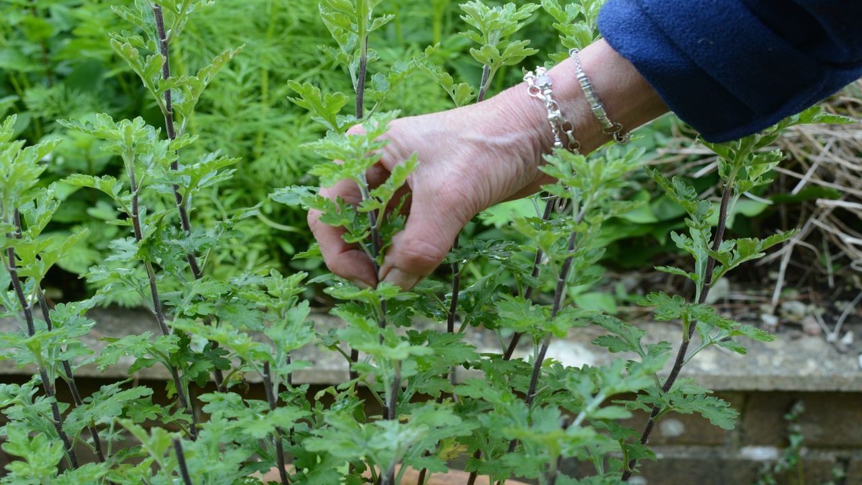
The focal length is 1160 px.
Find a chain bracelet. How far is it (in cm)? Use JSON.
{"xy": [553, 117], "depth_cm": 59.2}
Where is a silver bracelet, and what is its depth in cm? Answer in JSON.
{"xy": [597, 104], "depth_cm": 59.3}
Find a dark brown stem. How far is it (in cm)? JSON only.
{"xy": [176, 162], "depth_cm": 63.7}
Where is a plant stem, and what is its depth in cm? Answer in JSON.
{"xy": [692, 325], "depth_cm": 63.2}
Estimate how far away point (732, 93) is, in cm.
56.4
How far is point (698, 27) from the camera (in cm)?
55.0
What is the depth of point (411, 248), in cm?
55.3
